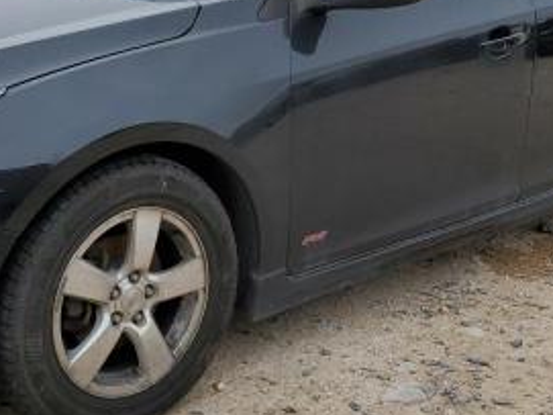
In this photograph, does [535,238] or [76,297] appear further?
[535,238]

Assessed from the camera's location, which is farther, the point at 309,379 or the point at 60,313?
the point at 309,379

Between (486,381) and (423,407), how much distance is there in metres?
0.30

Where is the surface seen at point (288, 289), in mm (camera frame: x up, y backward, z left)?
(-247, -3344, -35)

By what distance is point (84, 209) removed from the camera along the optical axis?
8.97 ft

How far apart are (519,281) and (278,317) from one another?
105 cm

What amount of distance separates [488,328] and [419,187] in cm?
61

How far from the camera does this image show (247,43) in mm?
3100

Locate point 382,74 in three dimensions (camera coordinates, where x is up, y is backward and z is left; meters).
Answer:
(0.42, -3.42, -0.33)

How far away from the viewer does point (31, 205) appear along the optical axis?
2.62 m

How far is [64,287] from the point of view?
2.77 m

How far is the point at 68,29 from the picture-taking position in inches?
113

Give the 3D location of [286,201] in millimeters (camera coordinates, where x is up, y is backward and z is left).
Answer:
(19, -3230, -29)

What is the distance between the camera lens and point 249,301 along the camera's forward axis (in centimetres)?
327

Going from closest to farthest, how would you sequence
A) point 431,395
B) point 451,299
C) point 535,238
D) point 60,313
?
point 60,313
point 431,395
point 451,299
point 535,238

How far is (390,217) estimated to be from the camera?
360cm

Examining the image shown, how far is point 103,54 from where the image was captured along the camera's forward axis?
2822mm

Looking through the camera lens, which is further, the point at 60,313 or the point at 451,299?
the point at 451,299

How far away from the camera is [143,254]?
115 inches

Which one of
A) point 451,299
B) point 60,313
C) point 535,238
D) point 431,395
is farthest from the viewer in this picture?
point 535,238

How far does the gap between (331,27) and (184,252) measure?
0.83m

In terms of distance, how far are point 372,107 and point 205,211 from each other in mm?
717

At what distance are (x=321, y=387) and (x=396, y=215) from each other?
622 mm
